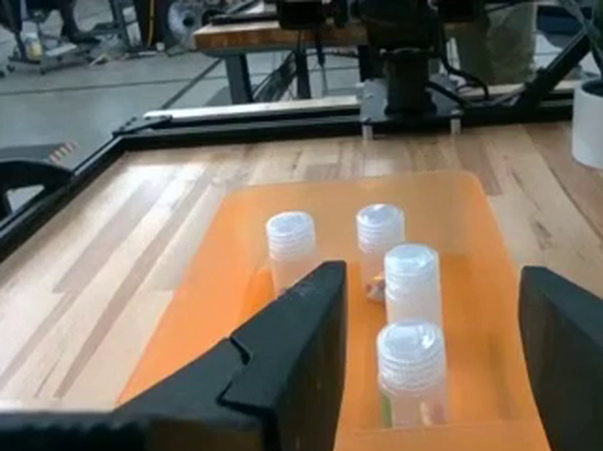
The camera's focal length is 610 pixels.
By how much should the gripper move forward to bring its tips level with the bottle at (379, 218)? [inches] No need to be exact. 11
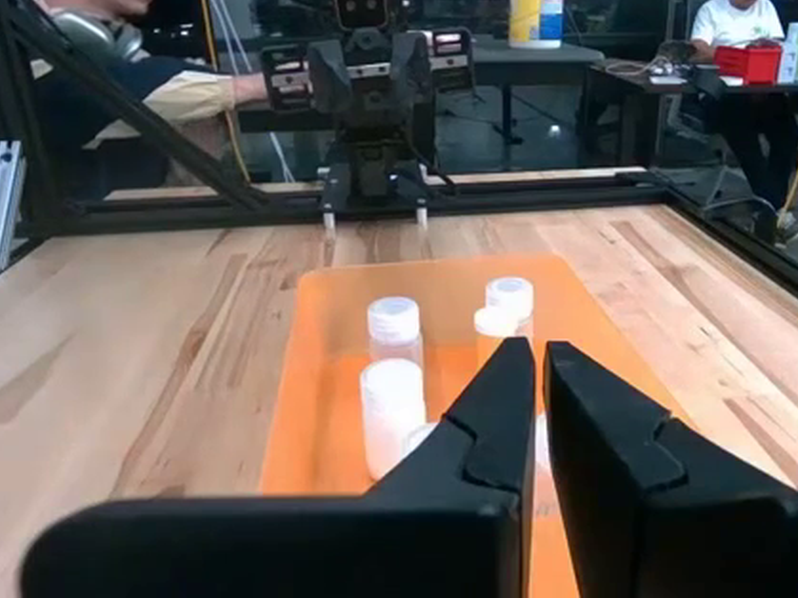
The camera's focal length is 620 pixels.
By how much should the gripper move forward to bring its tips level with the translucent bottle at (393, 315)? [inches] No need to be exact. 10
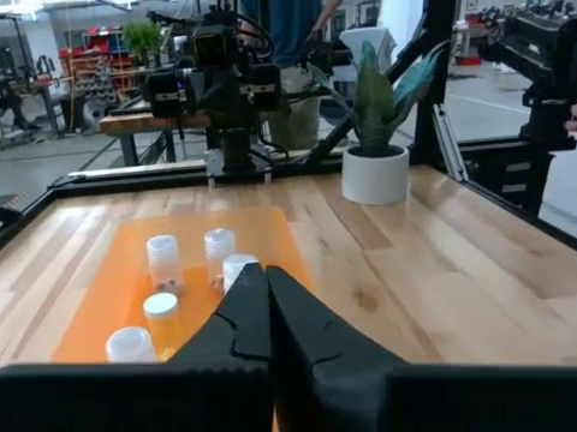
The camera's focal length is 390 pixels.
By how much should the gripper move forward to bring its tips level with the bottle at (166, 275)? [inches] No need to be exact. 10
